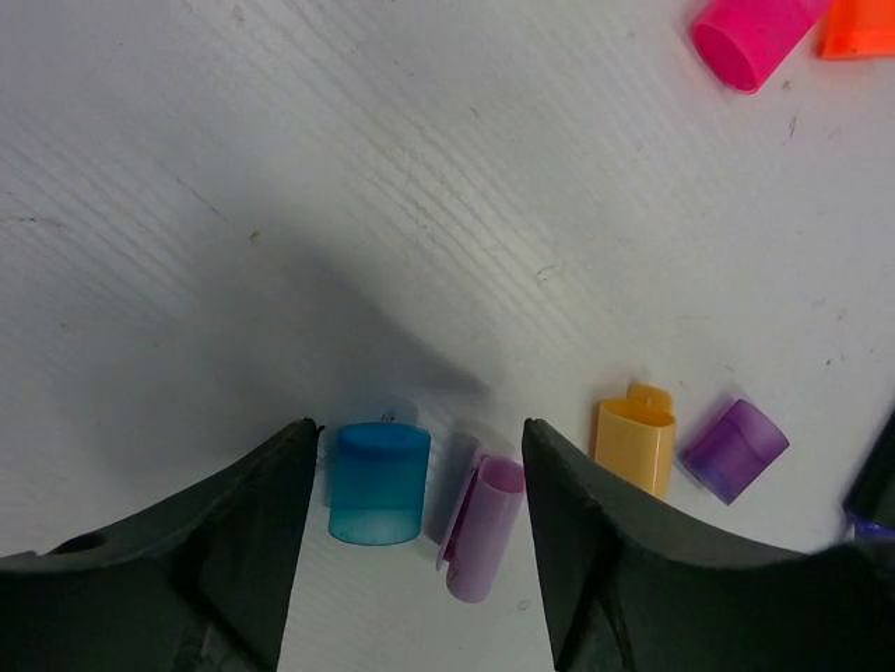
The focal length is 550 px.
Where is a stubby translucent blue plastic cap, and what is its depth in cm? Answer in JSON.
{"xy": [378, 480], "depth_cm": 14.7}
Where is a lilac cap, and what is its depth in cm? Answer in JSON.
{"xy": [483, 527], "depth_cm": 15.4}
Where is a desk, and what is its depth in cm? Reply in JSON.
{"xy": [420, 168], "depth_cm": 13.8}
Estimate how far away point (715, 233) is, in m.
0.17
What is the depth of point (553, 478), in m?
0.11
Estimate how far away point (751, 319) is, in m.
0.18
